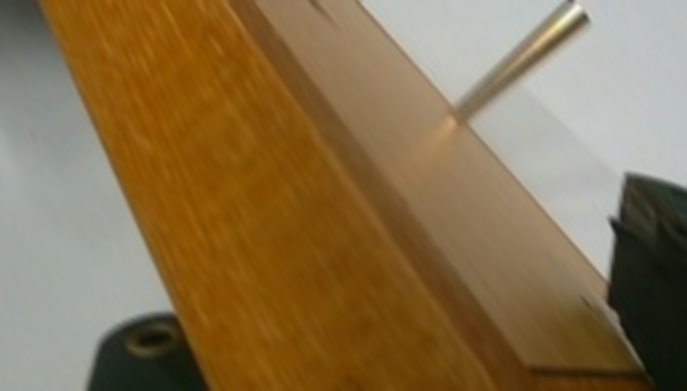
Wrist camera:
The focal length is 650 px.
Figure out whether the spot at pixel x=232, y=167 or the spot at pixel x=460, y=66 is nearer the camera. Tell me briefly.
Going with the spot at pixel x=232, y=167.

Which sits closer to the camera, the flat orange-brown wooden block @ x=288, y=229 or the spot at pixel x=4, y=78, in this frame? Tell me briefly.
I'd say the flat orange-brown wooden block @ x=288, y=229.

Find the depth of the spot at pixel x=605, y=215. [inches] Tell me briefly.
It's 7.0 inches away.

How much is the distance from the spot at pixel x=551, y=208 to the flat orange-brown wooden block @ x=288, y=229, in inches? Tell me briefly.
Around 5.3 inches.

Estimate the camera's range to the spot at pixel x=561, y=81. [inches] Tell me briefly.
I'd estimate 8.5 inches.

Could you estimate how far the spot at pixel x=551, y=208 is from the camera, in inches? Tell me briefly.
Looks like 7.0 inches.

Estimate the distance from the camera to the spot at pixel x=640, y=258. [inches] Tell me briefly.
Roughly 3.5 inches.

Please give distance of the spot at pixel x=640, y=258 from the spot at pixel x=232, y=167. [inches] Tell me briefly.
It's about 2.4 inches.

